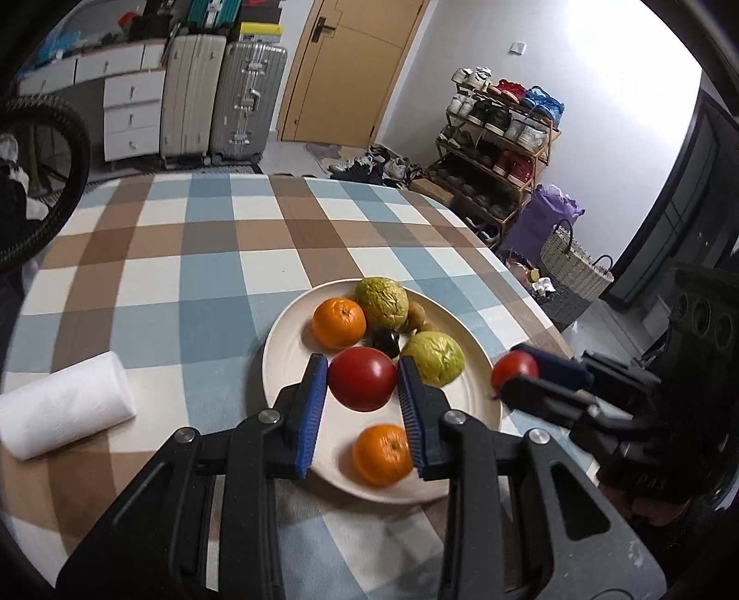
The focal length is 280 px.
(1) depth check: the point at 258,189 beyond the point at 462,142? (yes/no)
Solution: no
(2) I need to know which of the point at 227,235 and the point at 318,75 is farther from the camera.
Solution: point at 318,75
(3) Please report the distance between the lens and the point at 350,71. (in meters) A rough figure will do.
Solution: 2.04
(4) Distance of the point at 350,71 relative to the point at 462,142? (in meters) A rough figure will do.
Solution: 1.28
